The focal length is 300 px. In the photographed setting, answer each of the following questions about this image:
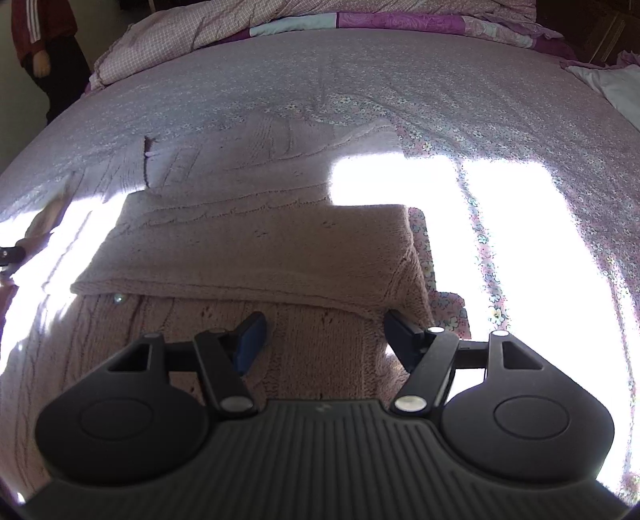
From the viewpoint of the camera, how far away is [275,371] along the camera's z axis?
14.3 cm

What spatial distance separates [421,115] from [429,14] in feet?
2.439

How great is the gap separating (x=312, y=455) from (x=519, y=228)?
0.233m

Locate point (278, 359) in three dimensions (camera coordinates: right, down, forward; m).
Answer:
(-0.024, 0.056, 0.145)

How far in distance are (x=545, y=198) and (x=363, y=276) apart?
0.205 m

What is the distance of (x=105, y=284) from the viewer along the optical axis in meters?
0.171

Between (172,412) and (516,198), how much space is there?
279mm

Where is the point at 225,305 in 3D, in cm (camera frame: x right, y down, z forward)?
(-5.7, 3.1, 16.0)

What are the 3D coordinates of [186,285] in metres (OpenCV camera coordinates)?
(-0.085, 0.021, 0.167)

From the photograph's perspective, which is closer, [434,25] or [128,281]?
[128,281]

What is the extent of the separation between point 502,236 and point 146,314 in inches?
10.12

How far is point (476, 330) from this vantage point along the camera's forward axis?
15.5 centimetres

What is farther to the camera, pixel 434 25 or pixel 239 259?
pixel 434 25

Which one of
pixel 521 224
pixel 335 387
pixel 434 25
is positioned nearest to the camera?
pixel 335 387

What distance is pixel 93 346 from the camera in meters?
0.144

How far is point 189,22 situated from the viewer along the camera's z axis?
0.628m

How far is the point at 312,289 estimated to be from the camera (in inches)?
6.37

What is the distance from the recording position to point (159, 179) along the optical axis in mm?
283

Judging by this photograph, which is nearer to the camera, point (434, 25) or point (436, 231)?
point (436, 231)

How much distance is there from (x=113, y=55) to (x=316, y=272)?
1031 mm

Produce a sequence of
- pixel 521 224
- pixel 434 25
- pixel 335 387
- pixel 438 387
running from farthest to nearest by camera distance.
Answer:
1. pixel 434 25
2. pixel 521 224
3. pixel 335 387
4. pixel 438 387

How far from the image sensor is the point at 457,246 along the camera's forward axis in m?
0.198

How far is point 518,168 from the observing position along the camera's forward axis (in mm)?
248
